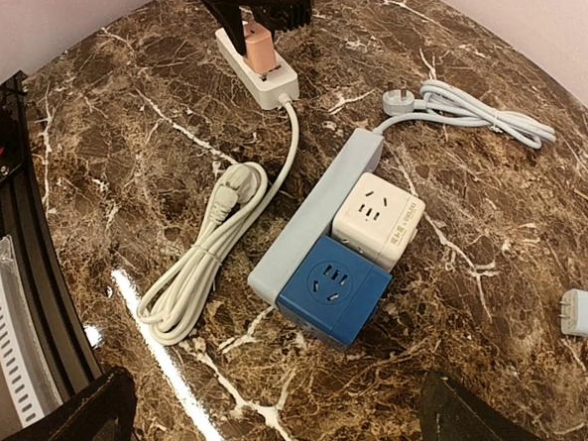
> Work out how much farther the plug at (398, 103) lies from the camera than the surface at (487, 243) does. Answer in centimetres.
Approximately 5.0 cm.
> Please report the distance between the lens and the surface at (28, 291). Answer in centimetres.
Approximately 28.9 cm.
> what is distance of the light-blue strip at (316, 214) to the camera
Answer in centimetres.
Approximately 25.9 cm.
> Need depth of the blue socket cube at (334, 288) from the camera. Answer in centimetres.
Approximately 22.4 cm.
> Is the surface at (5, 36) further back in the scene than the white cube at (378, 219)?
Yes.
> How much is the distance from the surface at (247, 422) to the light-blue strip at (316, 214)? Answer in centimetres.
Approximately 17.6 cm.
